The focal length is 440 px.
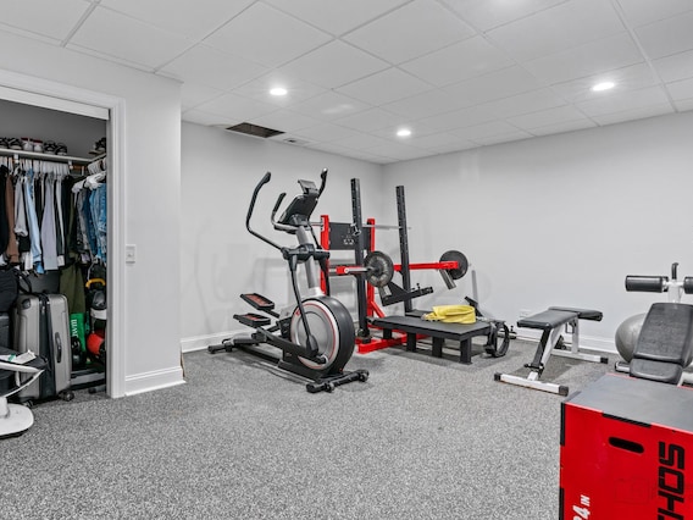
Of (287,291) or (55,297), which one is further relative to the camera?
(287,291)

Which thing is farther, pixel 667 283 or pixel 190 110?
pixel 190 110

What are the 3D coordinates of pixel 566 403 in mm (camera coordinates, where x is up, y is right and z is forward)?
(-513, 789, 1540)

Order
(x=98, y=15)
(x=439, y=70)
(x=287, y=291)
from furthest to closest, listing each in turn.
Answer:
(x=287, y=291), (x=439, y=70), (x=98, y=15)

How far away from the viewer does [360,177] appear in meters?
6.89

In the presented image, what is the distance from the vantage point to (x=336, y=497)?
2.01m

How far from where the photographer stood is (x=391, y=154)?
254 inches

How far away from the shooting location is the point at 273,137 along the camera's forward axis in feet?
18.0

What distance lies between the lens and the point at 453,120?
15.4 feet

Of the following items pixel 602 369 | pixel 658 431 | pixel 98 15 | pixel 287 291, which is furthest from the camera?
pixel 287 291

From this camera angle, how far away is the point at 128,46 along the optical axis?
119 inches

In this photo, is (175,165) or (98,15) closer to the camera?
(98,15)

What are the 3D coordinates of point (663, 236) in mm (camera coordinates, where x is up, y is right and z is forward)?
(252, 3340, 4503)

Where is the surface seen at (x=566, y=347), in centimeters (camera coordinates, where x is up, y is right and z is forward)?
(-101, 254, 496)

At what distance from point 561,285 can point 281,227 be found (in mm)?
3495

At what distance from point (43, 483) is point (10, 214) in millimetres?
2222

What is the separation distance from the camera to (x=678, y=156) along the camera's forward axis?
439cm

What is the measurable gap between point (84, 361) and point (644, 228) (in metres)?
5.65

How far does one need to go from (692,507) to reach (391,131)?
4509 millimetres

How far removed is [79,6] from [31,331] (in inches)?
86.7

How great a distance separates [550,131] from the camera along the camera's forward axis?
16.7 feet

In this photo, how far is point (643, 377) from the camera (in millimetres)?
2647

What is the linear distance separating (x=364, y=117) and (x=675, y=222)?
134 inches
